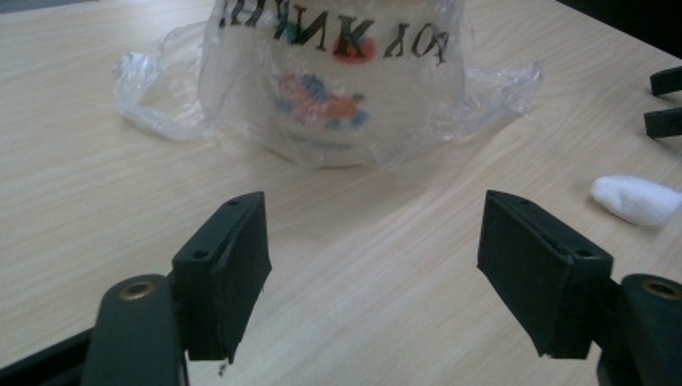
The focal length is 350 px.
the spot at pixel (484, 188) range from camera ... 0.252 metres
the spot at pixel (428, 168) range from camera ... 0.259 metres
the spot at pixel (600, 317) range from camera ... 0.067 metres
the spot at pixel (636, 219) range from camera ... 0.239 metres
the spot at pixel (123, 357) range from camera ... 0.050 metres
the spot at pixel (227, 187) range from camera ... 0.228 metres
